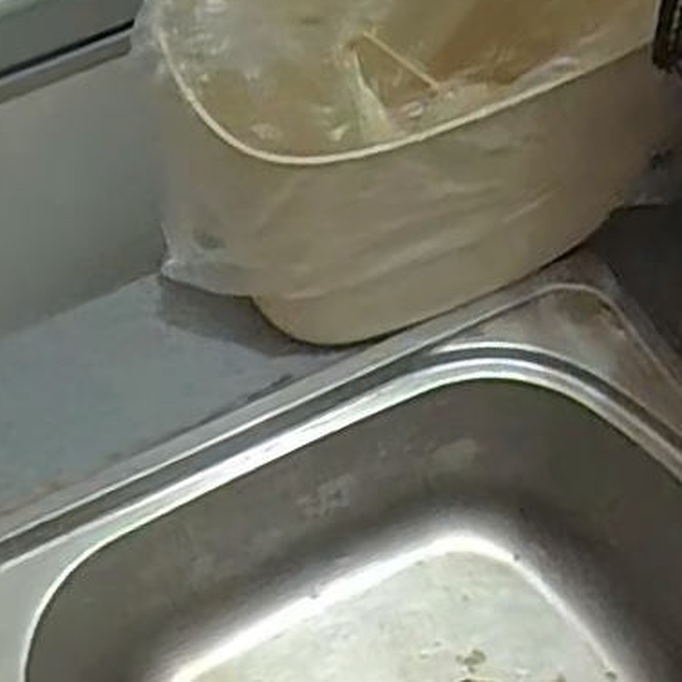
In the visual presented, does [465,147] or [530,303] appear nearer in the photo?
[465,147]

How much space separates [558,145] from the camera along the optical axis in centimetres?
48.0

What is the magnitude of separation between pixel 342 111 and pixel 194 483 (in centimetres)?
21.6

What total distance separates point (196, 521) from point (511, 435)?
22.0cm

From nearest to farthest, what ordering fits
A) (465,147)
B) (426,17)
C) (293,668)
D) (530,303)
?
(465,147)
(426,17)
(530,303)
(293,668)

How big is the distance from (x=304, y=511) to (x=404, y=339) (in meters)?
0.14

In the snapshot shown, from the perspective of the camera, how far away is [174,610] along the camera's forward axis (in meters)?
0.68

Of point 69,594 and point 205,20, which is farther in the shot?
point 69,594

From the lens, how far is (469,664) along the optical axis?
69.8 cm

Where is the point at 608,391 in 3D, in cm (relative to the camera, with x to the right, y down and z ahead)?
(15.2, 2.8, 59.6)

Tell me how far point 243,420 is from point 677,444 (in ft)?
0.81

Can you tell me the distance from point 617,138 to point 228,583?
383 mm

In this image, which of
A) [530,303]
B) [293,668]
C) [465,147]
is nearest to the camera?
[465,147]

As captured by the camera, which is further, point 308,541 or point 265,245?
point 308,541

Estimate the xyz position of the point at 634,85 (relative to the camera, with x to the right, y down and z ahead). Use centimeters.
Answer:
(13.3, -11.6, 47.1)

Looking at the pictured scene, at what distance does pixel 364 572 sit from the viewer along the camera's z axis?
2.336 feet

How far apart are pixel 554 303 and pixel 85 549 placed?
29.7 centimetres

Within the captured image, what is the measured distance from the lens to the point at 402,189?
0.45m

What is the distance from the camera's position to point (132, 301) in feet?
2.02

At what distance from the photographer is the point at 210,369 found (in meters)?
0.59

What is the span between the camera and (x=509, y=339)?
603 mm

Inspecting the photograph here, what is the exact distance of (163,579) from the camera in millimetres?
626

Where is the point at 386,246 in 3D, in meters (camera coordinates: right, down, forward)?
(0.021, -0.045, 0.488)
